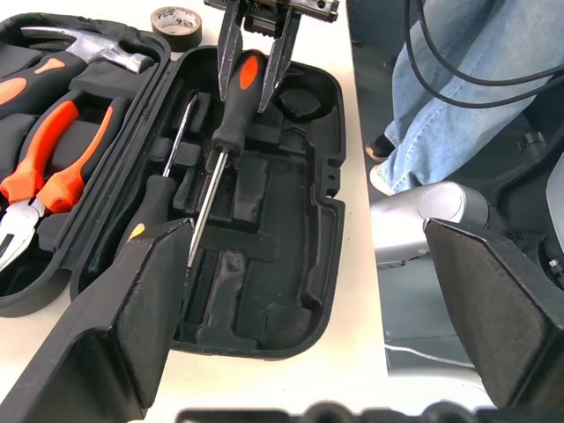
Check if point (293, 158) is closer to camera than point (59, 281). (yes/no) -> no
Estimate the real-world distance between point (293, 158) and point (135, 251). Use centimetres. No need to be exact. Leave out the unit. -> 21
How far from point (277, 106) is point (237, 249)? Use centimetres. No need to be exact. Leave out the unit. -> 13
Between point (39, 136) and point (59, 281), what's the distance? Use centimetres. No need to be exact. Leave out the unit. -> 10
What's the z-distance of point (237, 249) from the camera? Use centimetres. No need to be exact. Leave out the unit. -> 22
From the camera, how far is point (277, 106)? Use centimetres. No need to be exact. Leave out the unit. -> 29
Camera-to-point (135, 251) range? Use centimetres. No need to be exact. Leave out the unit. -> 7
